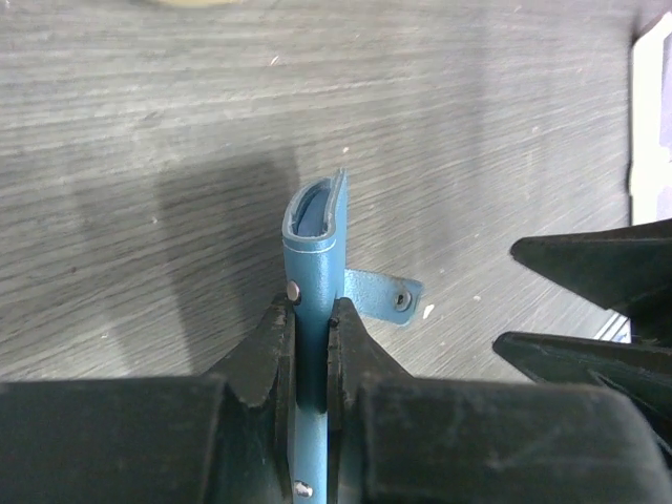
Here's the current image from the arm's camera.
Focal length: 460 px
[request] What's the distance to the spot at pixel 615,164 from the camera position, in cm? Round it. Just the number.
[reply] 51
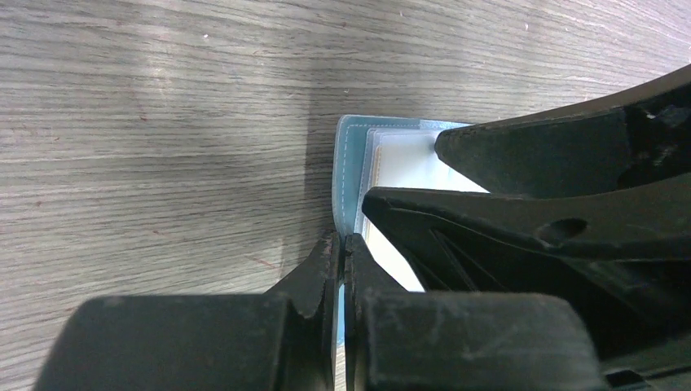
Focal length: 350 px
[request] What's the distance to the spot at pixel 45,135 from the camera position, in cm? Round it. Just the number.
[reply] 10
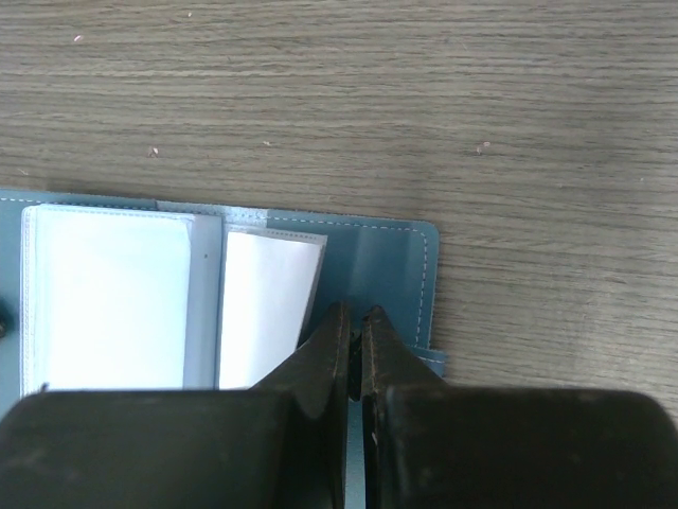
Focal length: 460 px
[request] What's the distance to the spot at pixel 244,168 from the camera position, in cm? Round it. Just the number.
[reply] 16
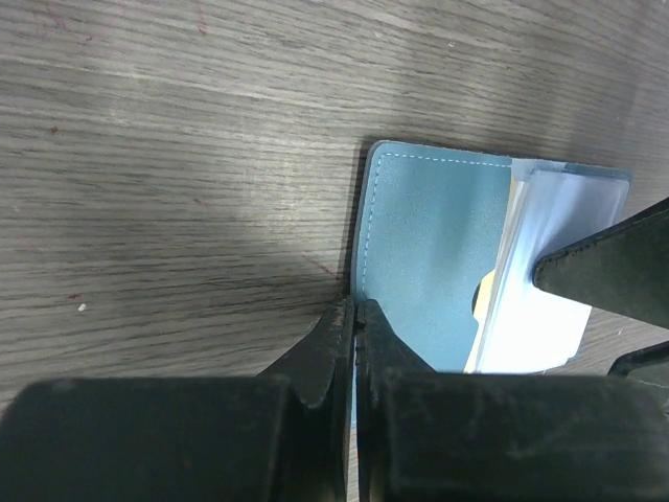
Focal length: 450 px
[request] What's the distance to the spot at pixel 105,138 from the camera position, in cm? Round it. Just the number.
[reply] 10
